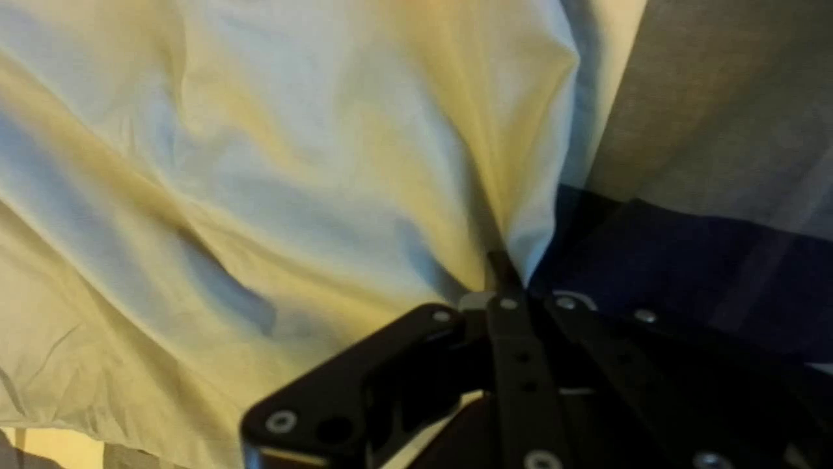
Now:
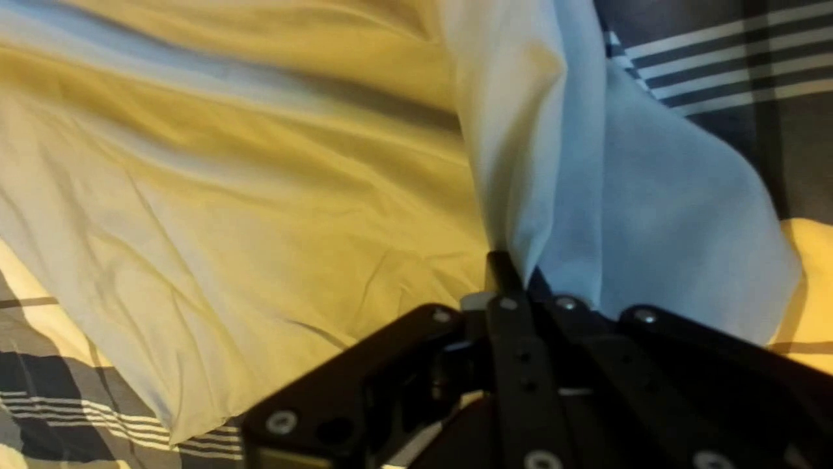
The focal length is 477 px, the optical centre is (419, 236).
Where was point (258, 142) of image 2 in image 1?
out of view
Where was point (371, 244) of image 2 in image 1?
[57, 312]
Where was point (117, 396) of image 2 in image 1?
out of view
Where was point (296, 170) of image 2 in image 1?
[3, 210]
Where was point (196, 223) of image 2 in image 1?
out of view
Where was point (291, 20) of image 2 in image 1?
[13, 69]
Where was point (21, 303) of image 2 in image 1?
out of view
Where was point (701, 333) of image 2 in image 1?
on the gripper
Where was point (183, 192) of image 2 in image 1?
out of view
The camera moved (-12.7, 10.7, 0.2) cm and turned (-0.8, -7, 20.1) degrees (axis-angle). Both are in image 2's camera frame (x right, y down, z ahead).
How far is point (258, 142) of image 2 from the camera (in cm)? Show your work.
In image 1: out of view, so can't triangulate
Estimated depth ≈ 32.7 cm
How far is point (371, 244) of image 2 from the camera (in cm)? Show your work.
In image 1: (57, 312)
Lens distortion: small
Corrected for the turn = (57, 312) rotated by (0.8, 7, -20.1) degrees = (183, 401)
Disparity in x = 183 - 371 = -188 px
Pixels from centre = 183 - 419 = -236 px
Depth = (focal length × move right - pixels from centre × move ahead) / disparity = (477 × (-12.7) - (-236) × 0.2) / (-188) = (-6057.9 - (-47.2)) / (-188) = -6010.7 / (-188) = 32.0 cm
